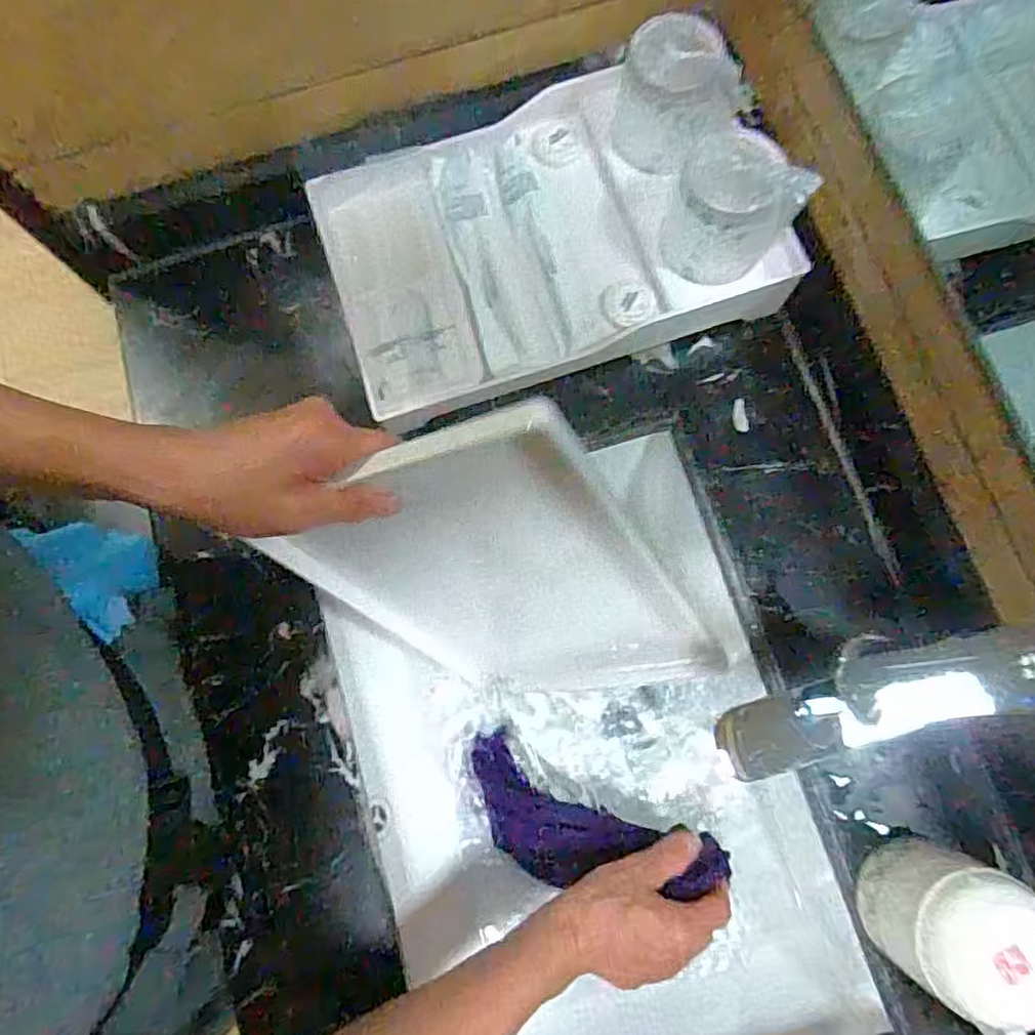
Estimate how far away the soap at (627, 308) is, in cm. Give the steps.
Opposite edges: (599, 305), (656, 305)
True span ≈ 4.4 cm
Span in the image = 656 - 599 = 57 px
Focal length ≈ 660 px
Depth = focal length · true span / span in the image = 660 · 4.4 / 57 = 50.9 cm
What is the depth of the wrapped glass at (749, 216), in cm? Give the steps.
Opposite edges: (773, 144), (677, 276)
True span ≈ 11.4 cm
Span in the image = √((773 - 677)² + (276 - 144)²) = 163 px
Depth = focal length · true span / span in the image = 660 · 11.4 / 163 = 46.2 cm
